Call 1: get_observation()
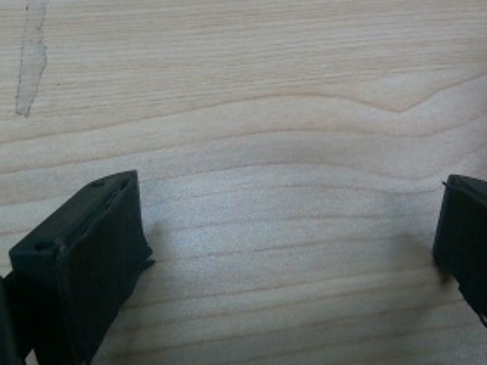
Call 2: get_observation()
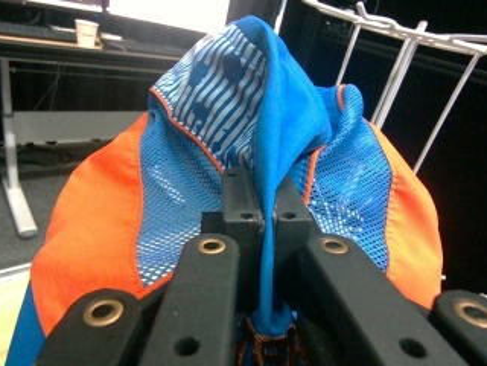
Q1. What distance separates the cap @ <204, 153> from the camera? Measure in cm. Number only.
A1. 13.6

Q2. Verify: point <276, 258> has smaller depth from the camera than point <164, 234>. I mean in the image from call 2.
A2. yes

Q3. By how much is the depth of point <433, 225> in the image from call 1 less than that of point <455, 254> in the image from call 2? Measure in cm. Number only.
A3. 114.3

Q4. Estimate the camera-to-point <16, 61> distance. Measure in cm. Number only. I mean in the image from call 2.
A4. 148.5

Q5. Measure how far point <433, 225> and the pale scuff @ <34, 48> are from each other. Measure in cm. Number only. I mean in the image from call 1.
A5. 14.6

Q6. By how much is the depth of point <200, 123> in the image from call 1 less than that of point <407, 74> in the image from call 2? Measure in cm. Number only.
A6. 115.1

